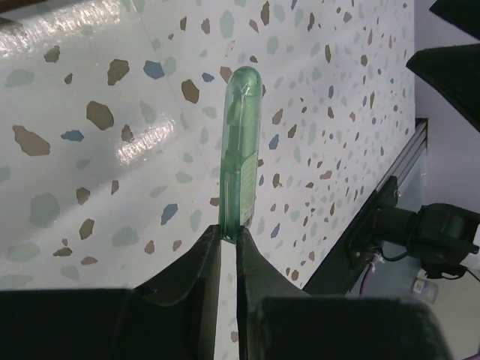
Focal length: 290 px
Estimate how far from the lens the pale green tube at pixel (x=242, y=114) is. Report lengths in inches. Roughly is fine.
approx. 4 inches
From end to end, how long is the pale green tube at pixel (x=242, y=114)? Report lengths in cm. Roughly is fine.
approx. 8 centimetres
